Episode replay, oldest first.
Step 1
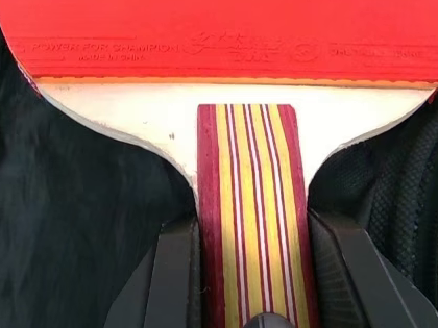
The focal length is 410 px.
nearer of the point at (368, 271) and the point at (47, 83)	point at (368, 271)
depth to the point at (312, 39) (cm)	12
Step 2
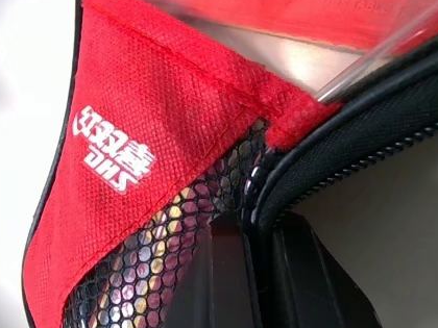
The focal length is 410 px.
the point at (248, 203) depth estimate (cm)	8
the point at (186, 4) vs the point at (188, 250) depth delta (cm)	3
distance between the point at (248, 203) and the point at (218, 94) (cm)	3
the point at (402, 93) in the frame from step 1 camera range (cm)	12
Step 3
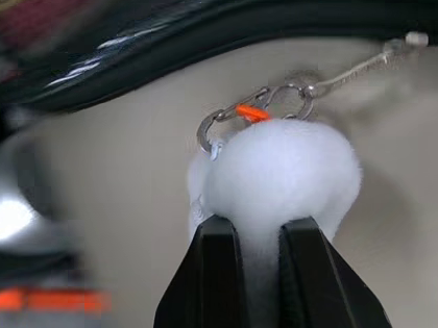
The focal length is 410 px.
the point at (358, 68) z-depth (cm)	13
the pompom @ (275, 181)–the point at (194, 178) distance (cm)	3
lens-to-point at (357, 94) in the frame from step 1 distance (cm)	12
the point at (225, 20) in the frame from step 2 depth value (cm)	12
